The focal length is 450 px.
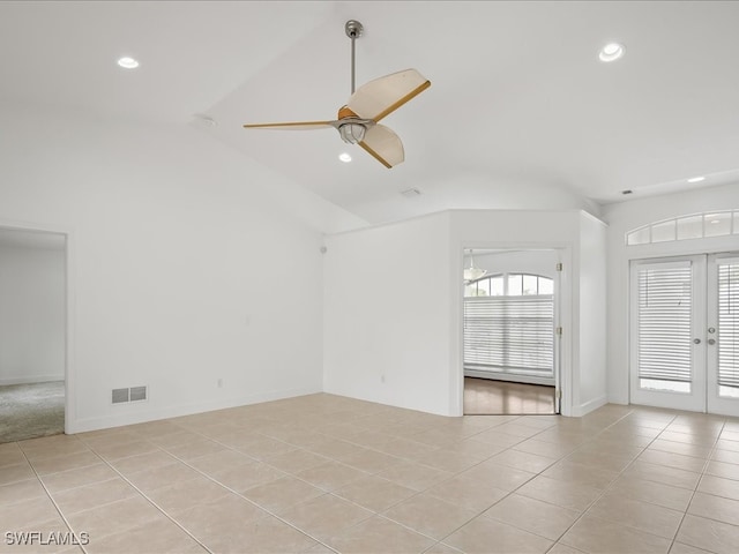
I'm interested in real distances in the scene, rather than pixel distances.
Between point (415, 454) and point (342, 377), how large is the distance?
2.96 m

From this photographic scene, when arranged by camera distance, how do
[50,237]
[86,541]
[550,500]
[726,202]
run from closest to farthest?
1. [86,541]
2. [550,500]
3. [726,202]
4. [50,237]

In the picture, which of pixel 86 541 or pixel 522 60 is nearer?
pixel 86 541

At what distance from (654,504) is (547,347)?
5375 millimetres

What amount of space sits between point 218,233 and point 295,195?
139cm

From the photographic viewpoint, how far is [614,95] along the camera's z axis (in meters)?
4.02

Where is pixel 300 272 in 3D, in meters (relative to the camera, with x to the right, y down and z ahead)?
(-1.05, -0.06, 6.97)

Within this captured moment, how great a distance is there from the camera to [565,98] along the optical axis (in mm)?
4145

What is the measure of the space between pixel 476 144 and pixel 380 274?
2.27 m

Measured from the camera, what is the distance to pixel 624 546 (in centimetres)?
252

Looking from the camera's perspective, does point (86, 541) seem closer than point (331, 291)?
Yes

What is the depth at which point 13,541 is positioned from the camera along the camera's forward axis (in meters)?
2.54

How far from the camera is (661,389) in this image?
20.1 feet

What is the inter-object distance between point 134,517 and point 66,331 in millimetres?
2689

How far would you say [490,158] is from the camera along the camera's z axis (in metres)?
5.30

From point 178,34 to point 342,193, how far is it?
3.57 metres

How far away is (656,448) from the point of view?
433 cm

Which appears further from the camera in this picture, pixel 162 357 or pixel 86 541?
pixel 162 357

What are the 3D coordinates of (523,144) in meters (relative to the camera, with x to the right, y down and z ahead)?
(1.68, -1.44, 4.95)

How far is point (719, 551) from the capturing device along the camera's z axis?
8.17 feet

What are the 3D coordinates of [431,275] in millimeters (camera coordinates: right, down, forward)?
(792, -22, 5828)

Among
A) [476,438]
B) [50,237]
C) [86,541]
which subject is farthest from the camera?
[50,237]

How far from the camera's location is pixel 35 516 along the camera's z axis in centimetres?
286
